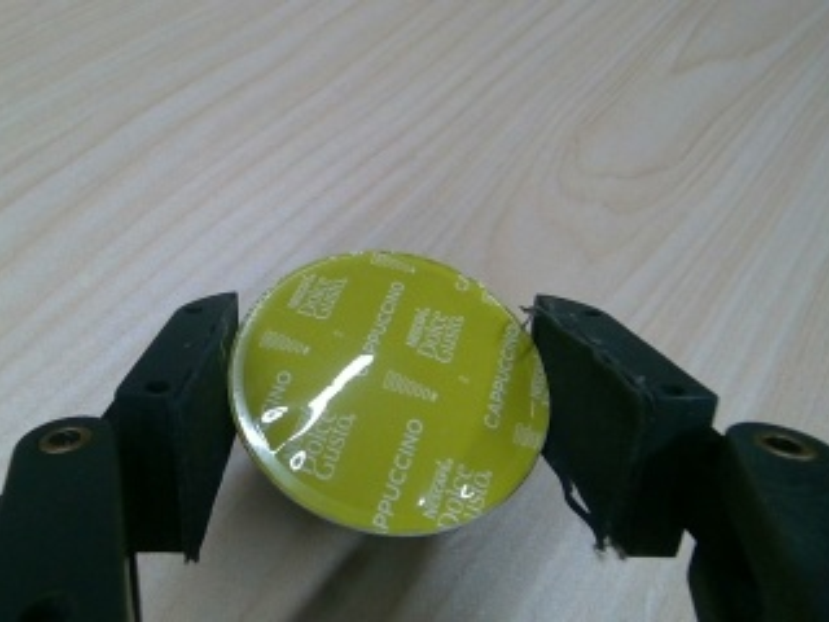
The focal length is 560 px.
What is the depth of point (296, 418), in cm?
7.9
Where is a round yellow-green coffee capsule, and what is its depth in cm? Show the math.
Position in the image: (387, 382)
Endpoints: (231, 392), (545, 392)
Apparent size = 545 - 231 = 314 px
True size ≈ 4.6 cm
Distance = focal length × true size / apparent size = 560 × 4.6 / 314 = 8.2 cm
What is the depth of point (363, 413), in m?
0.079
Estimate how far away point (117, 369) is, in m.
0.128
